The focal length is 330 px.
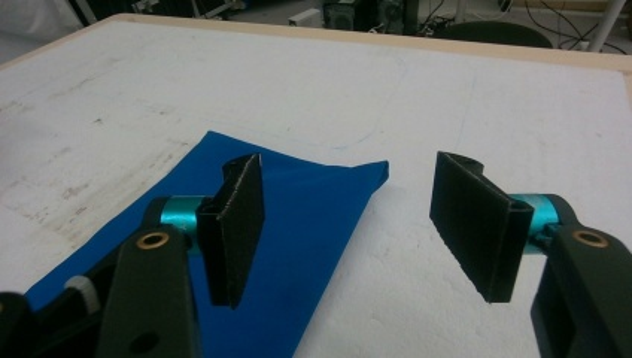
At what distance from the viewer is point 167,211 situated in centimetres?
8.1

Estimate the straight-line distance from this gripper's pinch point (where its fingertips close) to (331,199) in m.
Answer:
0.110

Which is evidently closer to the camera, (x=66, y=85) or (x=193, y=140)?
(x=193, y=140)

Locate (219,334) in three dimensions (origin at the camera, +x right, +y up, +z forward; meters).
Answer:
(-0.052, -0.085, 0.174)

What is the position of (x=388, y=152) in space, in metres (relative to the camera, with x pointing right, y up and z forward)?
(0.060, 0.021, 0.268)

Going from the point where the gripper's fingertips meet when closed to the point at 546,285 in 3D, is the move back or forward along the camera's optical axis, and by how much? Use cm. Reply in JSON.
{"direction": "back", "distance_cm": 4.4}

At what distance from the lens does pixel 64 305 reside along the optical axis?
0.062 metres

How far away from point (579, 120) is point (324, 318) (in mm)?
265

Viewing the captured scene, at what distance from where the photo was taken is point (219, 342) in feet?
0.564

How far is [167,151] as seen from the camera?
306 millimetres

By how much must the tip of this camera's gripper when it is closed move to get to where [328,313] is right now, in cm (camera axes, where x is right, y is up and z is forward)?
(-0.1, -6.9, 6.9)

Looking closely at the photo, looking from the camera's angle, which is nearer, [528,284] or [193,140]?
[528,284]

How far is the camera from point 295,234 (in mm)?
210

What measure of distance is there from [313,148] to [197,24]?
0.413 meters

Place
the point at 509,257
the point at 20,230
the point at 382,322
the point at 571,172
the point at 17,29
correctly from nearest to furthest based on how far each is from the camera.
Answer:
1. the point at 509,257
2. the point at 382,322
3. the point at 571,172
4. the point at 20,230
5. the point at 17,29

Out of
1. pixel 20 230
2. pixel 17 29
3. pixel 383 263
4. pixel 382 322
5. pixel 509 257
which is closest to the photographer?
pixel 509 257

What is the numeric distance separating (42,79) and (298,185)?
0.468 metres

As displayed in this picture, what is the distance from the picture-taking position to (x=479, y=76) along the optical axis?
13.11 inches

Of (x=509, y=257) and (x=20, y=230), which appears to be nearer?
(x=509, y=257)

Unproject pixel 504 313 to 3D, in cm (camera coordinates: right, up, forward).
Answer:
(10.0, -7.2, 17.0)

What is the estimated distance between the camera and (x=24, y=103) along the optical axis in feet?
1.367

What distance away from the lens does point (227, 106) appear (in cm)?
34.9

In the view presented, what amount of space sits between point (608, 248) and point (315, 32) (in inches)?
18.31

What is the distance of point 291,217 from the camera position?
0.221 metres

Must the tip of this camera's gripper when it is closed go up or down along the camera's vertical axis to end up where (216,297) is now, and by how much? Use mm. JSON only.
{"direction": "down", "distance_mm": 22}

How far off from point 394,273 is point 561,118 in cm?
21.0

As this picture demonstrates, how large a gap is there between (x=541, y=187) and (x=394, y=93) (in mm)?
160
